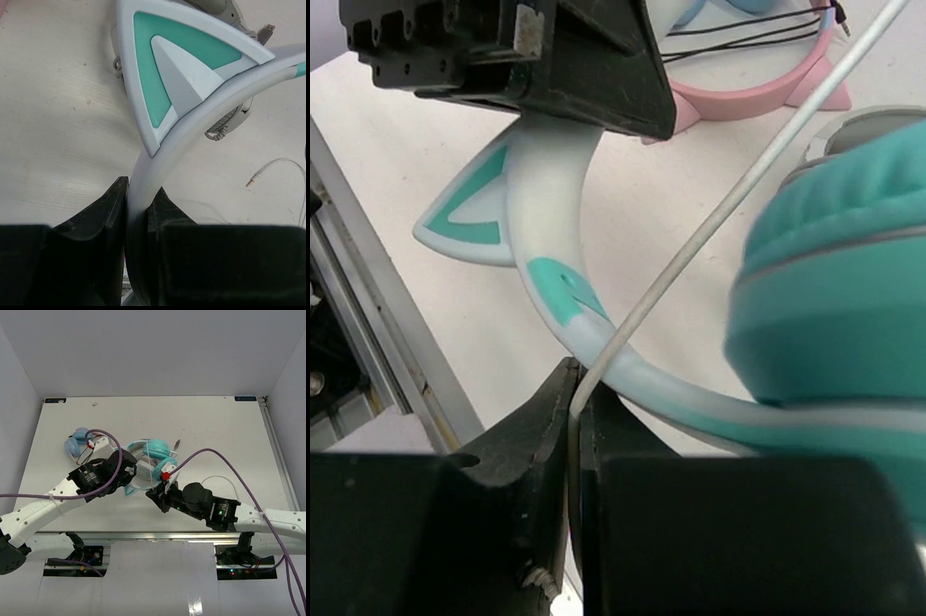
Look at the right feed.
Question: How far left or right should I steer the arm to line up with the turquoise ear cup at pixel <884, 322>? [m] Tell me briefly.
Answer: Should be 0.04 m to the right.

